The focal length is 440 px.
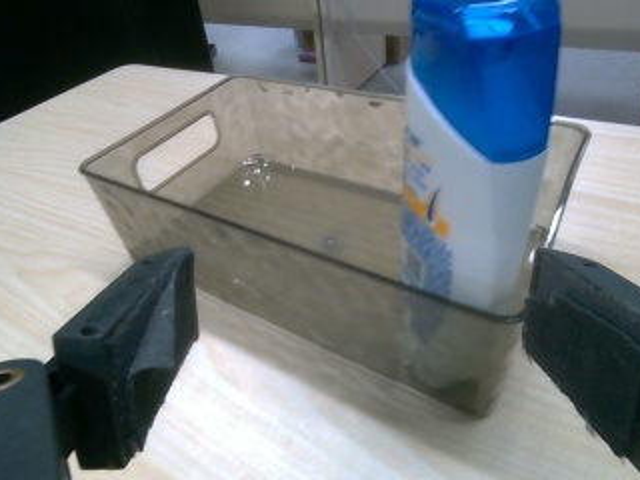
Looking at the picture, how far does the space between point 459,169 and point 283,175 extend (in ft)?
0.841

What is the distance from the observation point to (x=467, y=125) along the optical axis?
120 mm

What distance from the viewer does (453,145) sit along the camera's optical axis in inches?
5.02

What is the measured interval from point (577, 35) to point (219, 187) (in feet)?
4.599

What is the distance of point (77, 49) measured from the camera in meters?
1.142

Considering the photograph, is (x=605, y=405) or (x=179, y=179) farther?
(x=179, y=179)

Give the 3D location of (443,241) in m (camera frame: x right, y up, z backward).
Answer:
(0.043, 0.000, -0.151)

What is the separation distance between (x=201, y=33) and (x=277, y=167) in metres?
1.323

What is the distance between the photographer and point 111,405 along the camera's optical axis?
2.57 inches

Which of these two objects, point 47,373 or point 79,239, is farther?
point 79,239

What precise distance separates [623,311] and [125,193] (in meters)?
0.239

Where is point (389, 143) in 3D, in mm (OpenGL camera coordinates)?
(51, 72, -325)

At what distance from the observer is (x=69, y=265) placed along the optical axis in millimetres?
317

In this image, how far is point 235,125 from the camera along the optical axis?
1.197 feet

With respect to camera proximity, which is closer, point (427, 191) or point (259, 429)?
point (427, 191)

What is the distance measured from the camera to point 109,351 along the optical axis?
0.208 ft

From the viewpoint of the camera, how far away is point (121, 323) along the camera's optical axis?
68mm

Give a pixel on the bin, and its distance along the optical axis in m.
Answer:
[197,215], 0.215 m
